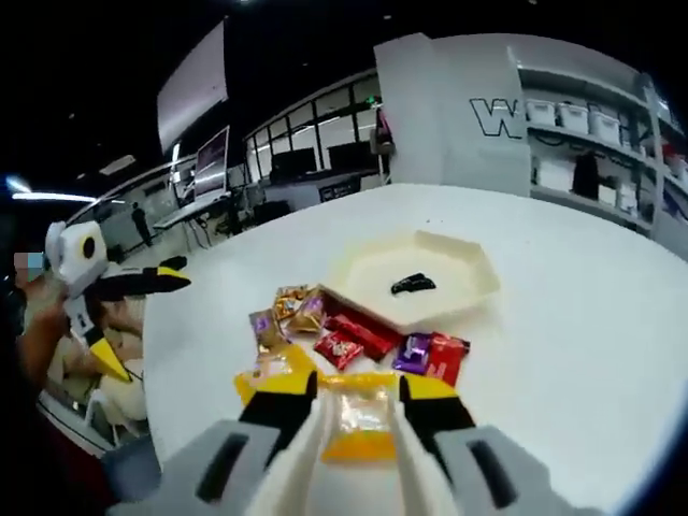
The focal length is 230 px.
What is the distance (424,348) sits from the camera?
0.179 meters

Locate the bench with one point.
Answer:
(559,323)

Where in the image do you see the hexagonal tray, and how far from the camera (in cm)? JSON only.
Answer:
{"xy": [414, 282], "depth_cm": 26.0}

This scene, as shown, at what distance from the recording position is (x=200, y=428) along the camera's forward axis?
0.393 feet

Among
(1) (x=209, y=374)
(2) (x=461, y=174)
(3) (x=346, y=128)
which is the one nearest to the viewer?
(1) (x=209, y=374)

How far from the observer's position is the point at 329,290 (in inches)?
9.39

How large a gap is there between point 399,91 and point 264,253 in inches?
104.06

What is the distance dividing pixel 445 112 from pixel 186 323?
8.919ft

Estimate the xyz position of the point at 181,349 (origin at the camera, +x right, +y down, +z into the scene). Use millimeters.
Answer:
(-217, 99, 204)

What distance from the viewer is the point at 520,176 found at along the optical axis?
749 millimetres

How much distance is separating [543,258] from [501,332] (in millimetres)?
232

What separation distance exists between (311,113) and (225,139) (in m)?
3.937

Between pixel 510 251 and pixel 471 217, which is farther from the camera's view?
pixel 471 217

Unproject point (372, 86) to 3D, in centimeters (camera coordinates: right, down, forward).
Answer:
(25.4, -284.0, 261.5)

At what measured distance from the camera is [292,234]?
1.769 feet

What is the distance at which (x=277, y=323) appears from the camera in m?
0.221

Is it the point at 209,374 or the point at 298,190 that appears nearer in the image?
the point at 209,374

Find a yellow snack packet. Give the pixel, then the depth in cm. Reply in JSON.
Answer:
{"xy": [358, 421], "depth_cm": 12.2}

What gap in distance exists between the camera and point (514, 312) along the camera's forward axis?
20.6 cm

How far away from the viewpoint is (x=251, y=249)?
48.2 cm
